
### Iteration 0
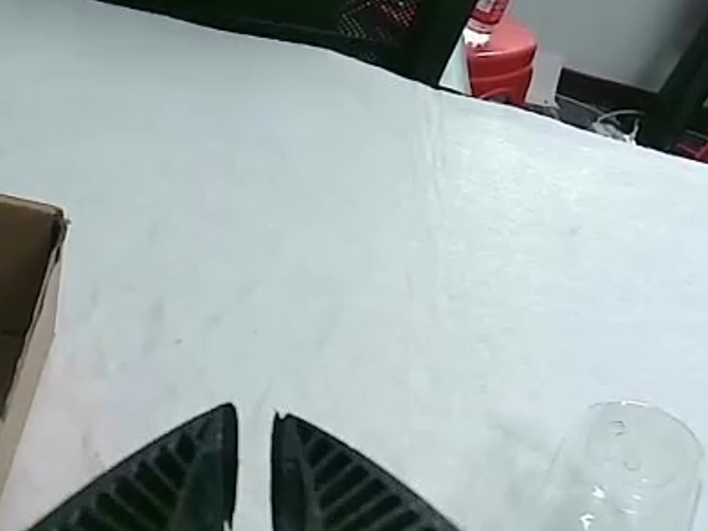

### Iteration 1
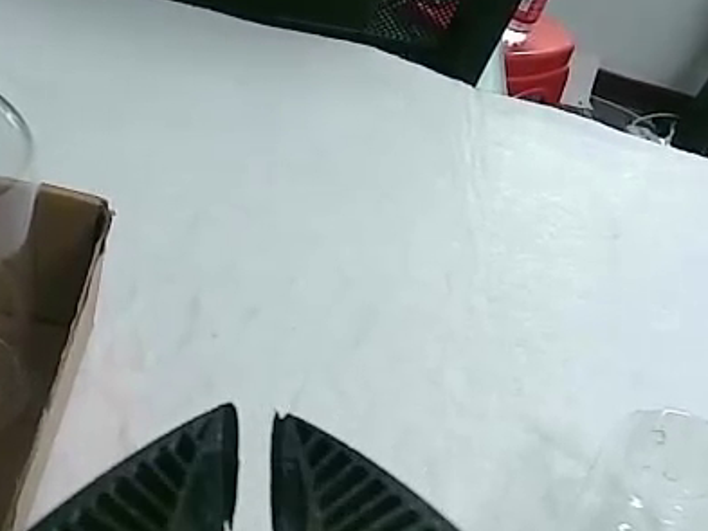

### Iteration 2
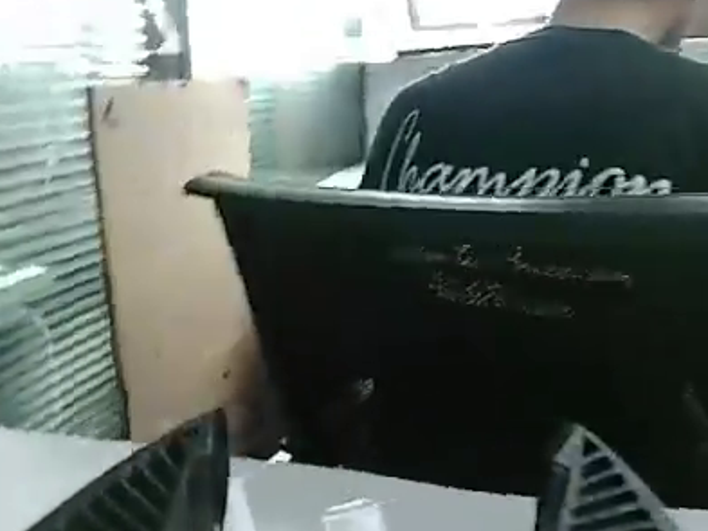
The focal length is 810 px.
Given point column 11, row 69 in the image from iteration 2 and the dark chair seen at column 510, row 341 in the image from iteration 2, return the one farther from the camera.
point column 11, row 69 in the image from iteration 2

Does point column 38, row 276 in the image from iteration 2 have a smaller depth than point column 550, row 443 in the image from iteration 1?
Nope.

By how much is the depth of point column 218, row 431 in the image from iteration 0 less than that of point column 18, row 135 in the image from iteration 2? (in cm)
95.7

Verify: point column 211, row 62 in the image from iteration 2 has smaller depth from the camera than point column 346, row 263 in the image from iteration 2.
Nope.

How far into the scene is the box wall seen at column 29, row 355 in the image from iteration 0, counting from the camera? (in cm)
19.4

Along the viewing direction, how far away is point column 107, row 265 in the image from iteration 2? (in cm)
114.5

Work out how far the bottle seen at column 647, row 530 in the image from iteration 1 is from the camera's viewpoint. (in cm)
26.1

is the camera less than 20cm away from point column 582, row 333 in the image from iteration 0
Nope.

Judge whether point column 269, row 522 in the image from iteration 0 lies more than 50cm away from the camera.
Nope.

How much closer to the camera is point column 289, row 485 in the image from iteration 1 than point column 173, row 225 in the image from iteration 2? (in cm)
115.9

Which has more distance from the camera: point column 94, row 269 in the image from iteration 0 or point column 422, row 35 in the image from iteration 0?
point column 422, row 35 in the image from iteration 0

